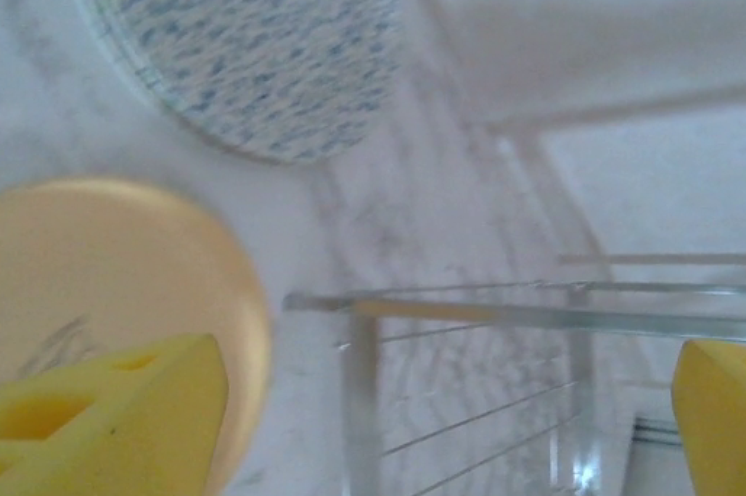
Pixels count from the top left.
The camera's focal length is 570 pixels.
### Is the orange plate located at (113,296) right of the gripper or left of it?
left

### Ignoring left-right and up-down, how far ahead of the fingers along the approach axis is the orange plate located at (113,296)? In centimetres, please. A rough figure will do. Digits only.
16

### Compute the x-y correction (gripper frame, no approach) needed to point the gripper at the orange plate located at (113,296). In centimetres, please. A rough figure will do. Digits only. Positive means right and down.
(-18, 12)

